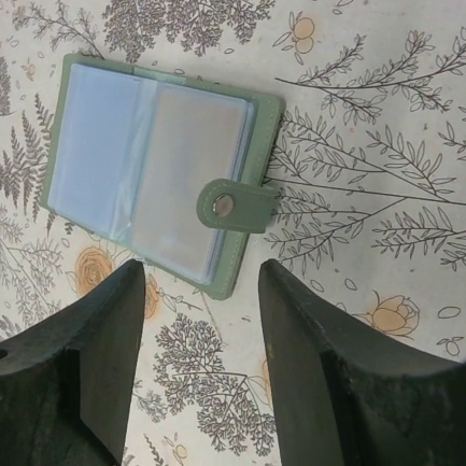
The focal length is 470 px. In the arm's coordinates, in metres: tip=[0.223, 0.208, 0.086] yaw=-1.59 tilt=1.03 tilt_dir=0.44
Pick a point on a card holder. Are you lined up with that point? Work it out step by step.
Card holder: pixel (163, 137)
Going straight down, the gripper lands at: (308, 252)
Error right in the image: about -0.076 m
Error up in the image: about 0.059 m
Image right, in the arm's axes = (cos(yaw), sin(yaw)) = (cos(-1.59), sin(-1.59)) = (-0.019, -1.000)
Image up, in the arm's axes = (-sin(yaw), cos(yaw)) = (1.000, -0.019)
Move = error right * image right + error up * image up = -0.076 * (-0.019, -1.000) + 0.059 * (1.000, -0.019) = (0.060, 0.075) m
New position = tip + move = (0.223, 0.208) + (0.060, 0.075) = (0.283, 0.283) m
Distance to move = sqrt(0.060^2 + 0.075^2) = 0.096 m
Lined up (within 0.02 m)? 0.096 >= 0.02, so no
